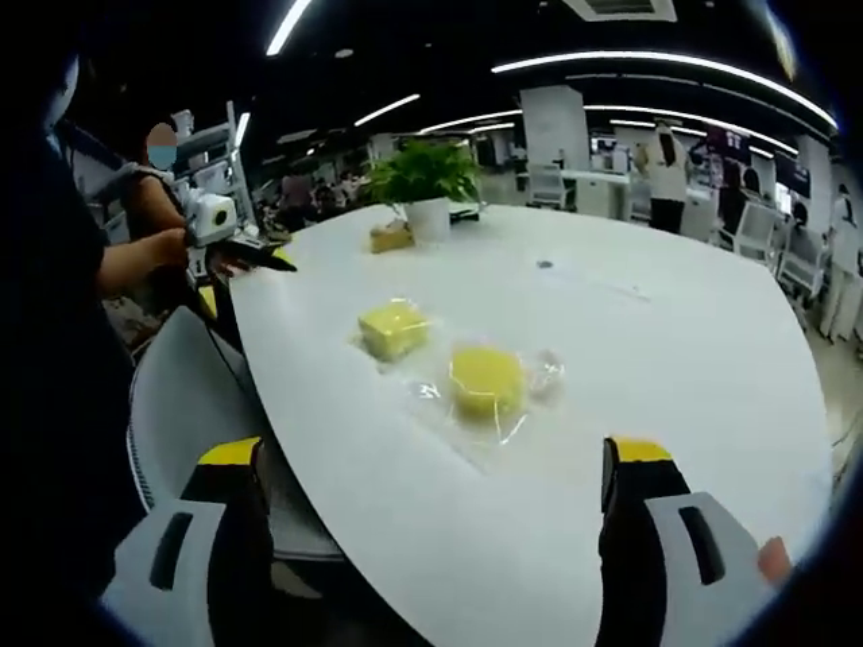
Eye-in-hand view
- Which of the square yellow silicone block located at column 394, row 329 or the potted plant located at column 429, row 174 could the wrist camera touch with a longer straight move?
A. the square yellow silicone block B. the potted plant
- B
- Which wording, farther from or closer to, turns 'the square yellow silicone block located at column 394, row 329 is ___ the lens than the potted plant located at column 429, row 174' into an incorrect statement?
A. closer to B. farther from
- B
